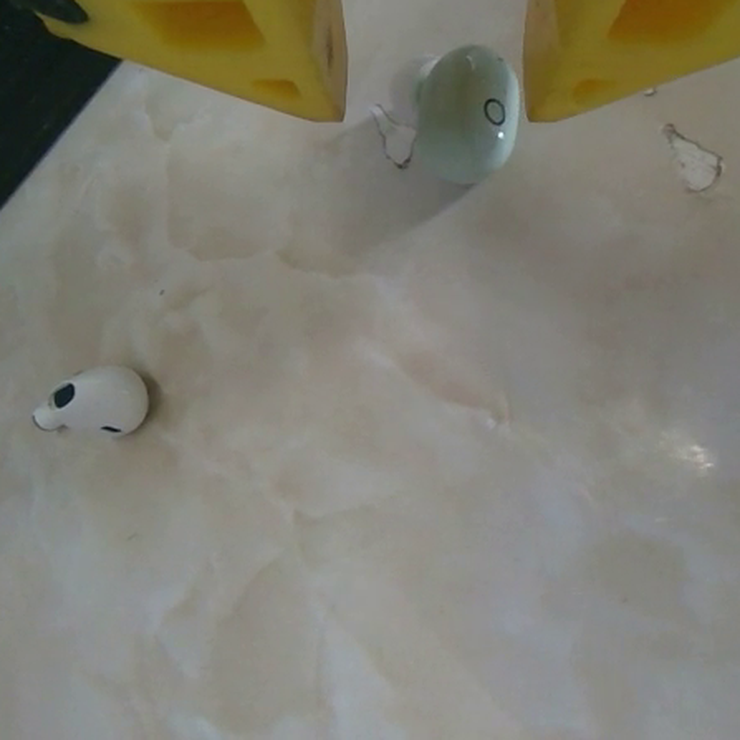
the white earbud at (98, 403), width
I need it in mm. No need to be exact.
12 mm
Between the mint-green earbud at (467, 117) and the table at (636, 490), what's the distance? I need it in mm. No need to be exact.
57 mm
